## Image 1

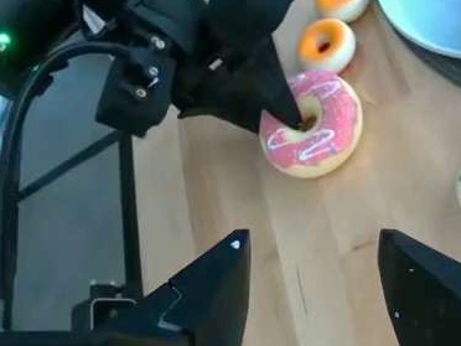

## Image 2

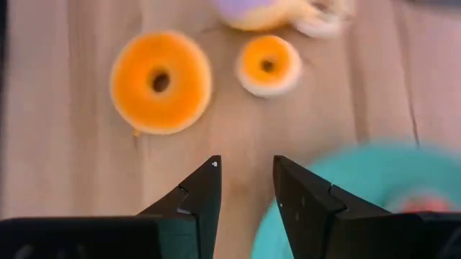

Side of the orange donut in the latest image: left.
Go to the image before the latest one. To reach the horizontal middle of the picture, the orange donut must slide left.
